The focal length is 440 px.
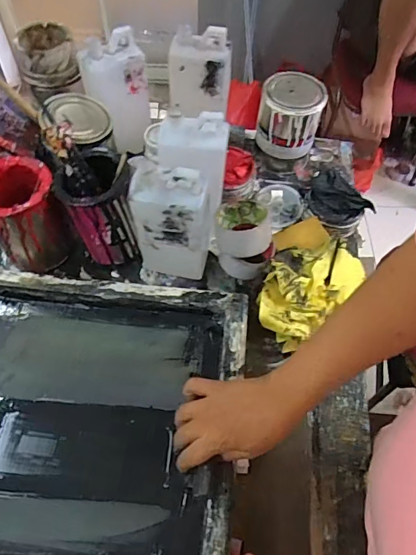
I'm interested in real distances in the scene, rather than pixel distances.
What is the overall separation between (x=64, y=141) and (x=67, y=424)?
0.388 metres

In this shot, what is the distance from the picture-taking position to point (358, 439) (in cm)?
60.6

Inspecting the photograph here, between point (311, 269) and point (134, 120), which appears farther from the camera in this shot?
point (134, 120)

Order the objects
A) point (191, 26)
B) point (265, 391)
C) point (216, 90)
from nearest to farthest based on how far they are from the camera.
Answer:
point (265, 391) → point (216, 90) → point (191, 26)

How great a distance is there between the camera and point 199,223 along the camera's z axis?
563mm

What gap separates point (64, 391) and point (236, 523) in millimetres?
459

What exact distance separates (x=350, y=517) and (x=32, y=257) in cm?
57.2

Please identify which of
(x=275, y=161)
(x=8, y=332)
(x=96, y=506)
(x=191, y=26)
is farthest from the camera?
(x=191, y=26)

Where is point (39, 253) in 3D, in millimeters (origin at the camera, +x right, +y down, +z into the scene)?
(-259, -37, 674)

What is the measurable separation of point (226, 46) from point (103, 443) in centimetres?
62.7

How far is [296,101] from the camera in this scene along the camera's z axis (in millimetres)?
758

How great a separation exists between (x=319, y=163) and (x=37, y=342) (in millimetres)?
621

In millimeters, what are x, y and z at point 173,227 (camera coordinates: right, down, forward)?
(-46, -66, 584)

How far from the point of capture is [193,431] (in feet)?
1.607

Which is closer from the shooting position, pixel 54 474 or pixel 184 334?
pixel 54 474

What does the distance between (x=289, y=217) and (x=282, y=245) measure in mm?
96

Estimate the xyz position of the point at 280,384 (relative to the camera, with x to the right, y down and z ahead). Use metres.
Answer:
(0.077, 0.114, 0.466)

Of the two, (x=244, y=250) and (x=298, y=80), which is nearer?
(x=244, y=250)

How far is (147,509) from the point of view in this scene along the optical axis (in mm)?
533

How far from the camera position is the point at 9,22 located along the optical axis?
2.290 metres

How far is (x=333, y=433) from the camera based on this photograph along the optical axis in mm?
611

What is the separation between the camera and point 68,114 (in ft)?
2.199

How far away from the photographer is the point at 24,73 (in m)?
0.720
